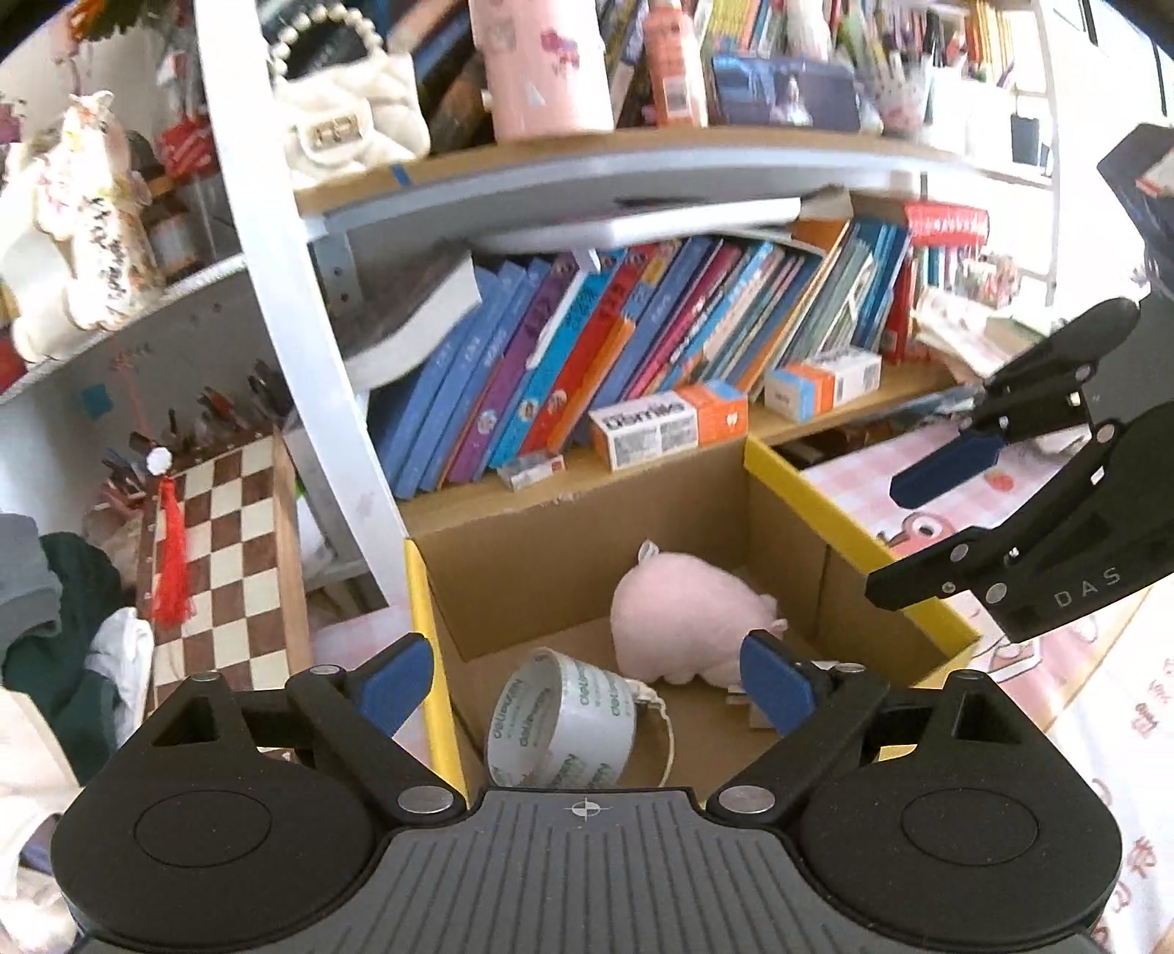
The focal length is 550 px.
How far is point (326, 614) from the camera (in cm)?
46.8
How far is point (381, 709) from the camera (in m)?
0.101
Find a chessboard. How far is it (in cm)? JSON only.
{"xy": [219, 558], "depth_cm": 33.7}
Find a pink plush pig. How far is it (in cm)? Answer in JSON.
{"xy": [685, 612], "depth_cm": 30.9}
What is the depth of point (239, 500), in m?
0.363
